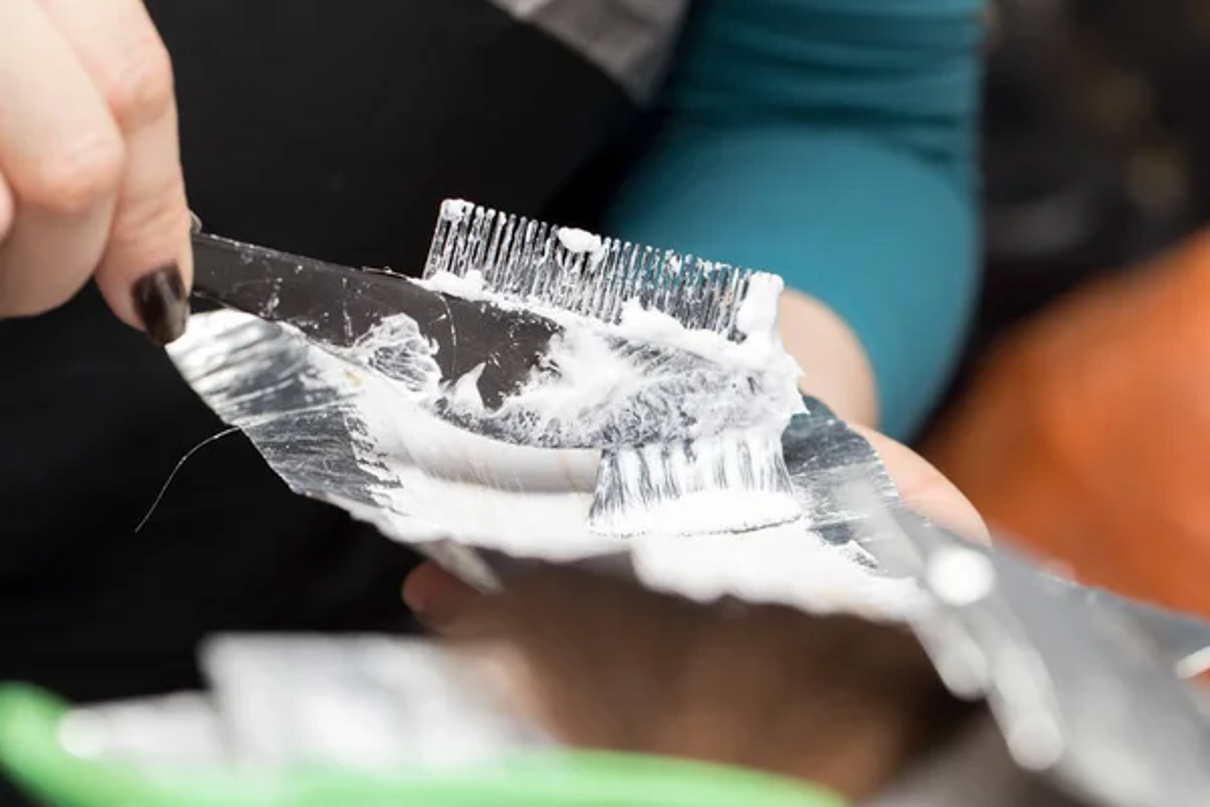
Can you tell if the hair dye brush is closer to the camera than the spot at pixel (x=93, y=190)?
(A) No
(B) Yes
A
What's the depth of the spot at pixel (x=1156, y=672) in this frame?
(A) 0.487 metres
(B) 0.926 metres
(C) 1.758 metres
(D) 0.257 metres
D
In this picture, how far from the camera is the spot at pixel (x=712, y=580)?
(A) 1.020 metres
(B) 0.292 metres
(C) 0.545 metres
B
Quick one: depth of the spot at pixel (x=452, y=414)?
(A) 0.444 metres
(B) 0.300 metres
B
In three-dimensional space, how far apart are the spot at pixel (x=93, y=190) and the hair dye brush at pixel (x=557, y=360)?
(A) 0.080 metres
(B) 0.261 metres
(C) 0.145 metres
A
